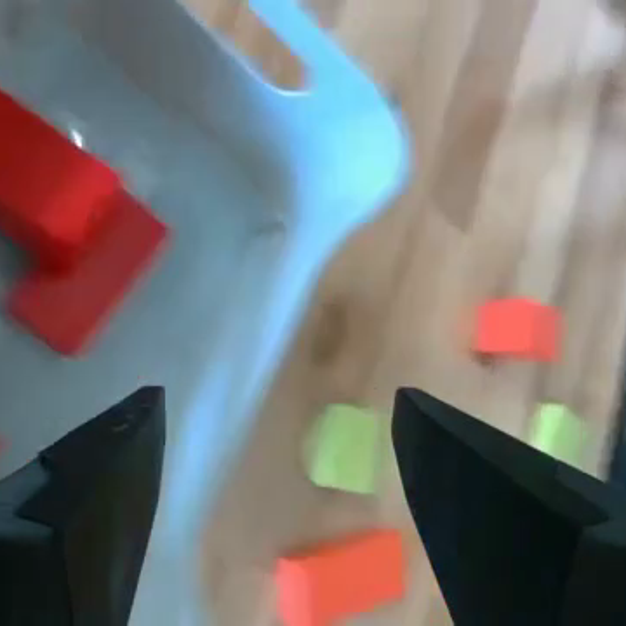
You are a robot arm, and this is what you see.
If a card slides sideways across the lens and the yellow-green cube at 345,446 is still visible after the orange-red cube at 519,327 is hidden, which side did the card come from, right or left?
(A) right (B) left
A
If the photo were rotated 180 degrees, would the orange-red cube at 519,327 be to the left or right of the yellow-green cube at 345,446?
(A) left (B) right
A
